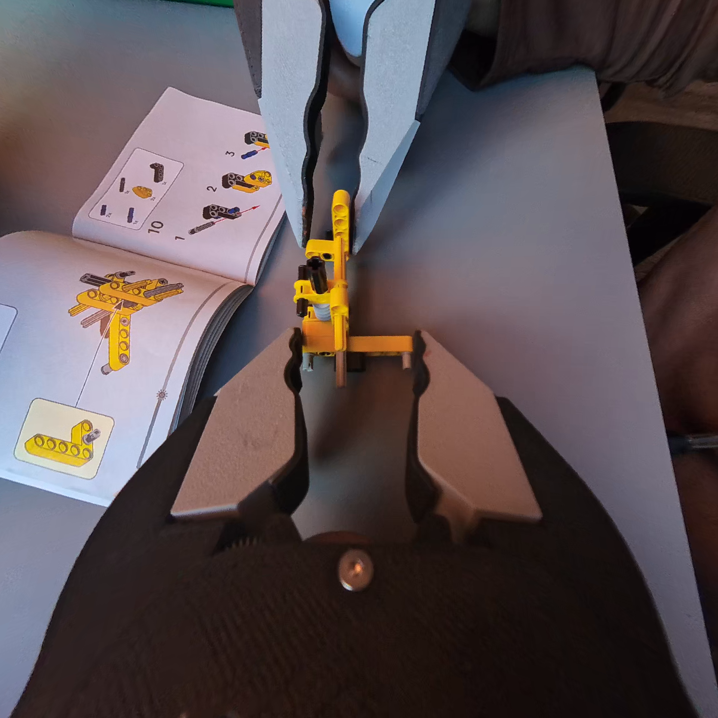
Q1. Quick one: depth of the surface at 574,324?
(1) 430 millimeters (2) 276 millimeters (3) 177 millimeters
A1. (3) 177 millimeters

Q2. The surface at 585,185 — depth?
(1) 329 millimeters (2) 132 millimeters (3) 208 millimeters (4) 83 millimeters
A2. (3) 208 millimeters

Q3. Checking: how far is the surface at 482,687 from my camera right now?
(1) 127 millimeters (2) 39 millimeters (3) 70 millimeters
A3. (2) 39 millimeters

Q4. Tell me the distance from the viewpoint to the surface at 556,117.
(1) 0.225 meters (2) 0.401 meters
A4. (1) 0.225 meters

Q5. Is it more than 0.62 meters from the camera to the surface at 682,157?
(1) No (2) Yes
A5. (1) No

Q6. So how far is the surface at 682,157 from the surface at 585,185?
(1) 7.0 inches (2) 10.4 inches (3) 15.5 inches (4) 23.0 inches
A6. (1) 7.0 inches

